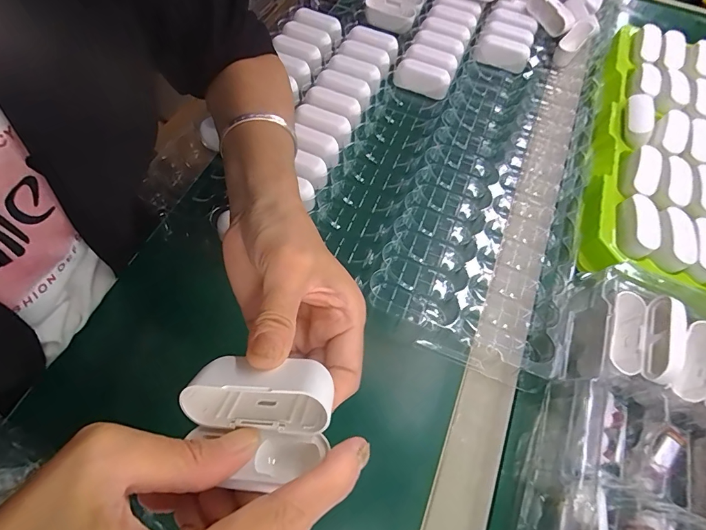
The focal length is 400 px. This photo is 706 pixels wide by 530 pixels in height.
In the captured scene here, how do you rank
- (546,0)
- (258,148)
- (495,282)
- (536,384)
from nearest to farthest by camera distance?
(258,148), (536,384), (495,282), (546,0)

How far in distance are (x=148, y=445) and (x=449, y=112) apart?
439 mm

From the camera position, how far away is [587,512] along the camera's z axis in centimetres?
28.8

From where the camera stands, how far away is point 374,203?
404 mm

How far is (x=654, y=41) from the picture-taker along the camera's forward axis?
54.1cm

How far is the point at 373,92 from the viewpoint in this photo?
454 mm

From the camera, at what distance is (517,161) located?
453 millimetres

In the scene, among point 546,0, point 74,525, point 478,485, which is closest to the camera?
point 74,525

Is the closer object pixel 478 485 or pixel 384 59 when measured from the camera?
pixel 478 485

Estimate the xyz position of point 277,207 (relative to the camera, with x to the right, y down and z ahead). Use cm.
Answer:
(-4.4, -3.2, 22.5)

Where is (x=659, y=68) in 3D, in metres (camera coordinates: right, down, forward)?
(0.359, -0.233, 0.514)

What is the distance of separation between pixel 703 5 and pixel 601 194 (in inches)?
18.90

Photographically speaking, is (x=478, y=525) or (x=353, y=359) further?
(x=478, y=525)

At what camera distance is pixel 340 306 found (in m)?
0.218

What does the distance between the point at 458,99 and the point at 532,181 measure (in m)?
0.129

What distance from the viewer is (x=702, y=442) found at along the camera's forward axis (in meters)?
0.322

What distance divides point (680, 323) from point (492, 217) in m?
0.164

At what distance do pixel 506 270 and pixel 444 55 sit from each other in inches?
10.82

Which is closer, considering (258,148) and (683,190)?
(258,148)

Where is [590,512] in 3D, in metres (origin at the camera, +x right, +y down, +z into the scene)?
(0.158, 0.166, 0.287)

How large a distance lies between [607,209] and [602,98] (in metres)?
0.173

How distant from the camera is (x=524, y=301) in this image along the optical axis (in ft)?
1.209

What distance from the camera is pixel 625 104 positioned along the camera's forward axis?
1.565 ft
